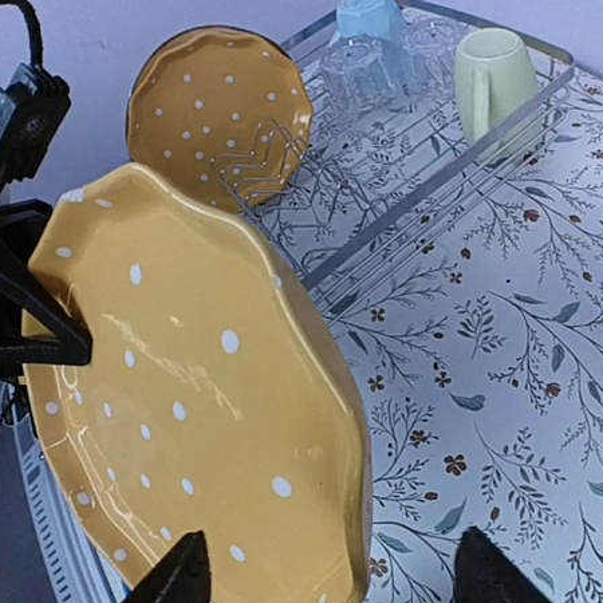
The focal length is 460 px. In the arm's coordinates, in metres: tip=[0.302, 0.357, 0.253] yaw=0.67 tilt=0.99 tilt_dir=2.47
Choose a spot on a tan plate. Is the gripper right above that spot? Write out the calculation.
Tan plate: pixel (211, 101)
Where the gripper would land: (361, 551)
Error right in the image ≈ -0.154 m
Error up in the image ≈ 0.403 m
Image right, in the arm's axes = (cos(yaw), sin(yaw)) = (cos(0.67), sin(0.67)) = (0.784, 0.621)
Image up, in the arm's axes = (-sin(yaw), cos(yaw)) = (-0.621, 0.784)
Move = error right * image right + error up * image up = -0.154 * (0.784, 0.621) + 0.403 * (-0.621, 0.784) = (-0.371, 0.220) m
Target = tip + move = (0.302, 0.357) + (-0.371, 0.220) = (-0.069, 0.577) m
Length of the move = sqrt((-0.371)^2 + 0.220^2) = 0.431 m
Lined up (within 0.02 m)? 0.431 >= 0.02, so no
